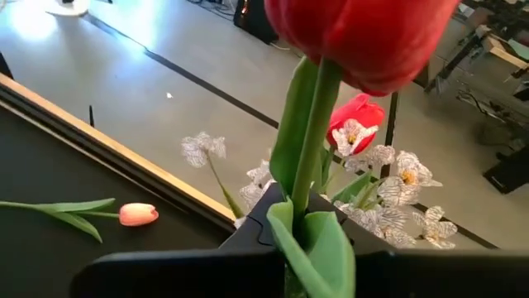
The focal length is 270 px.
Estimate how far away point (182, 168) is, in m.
1.481
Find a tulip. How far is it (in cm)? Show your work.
Position in the image: (138, 213)
Opposite edges: (138, 203), (138, 225)
Apparent size = 225 - 203 = 22 px
True size ~ 3.1 cm
Depth = focal length * true size / apparent size = 270 * 3.1 / 22 = 38.0 cm
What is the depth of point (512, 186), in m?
2.348
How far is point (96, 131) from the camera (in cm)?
45.9
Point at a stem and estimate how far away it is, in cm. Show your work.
Position in the image: (329, 73)
Opposite edges: (297, 221), (332, 61)
Apparent size = sqrt((332 - 297)**2 + (221 - 61)**2) = 164 px
True size ~ 5.0 cm
Depth = focal length * true size / apparent size = 270 * 5.0 / 164 = 8.2 cm
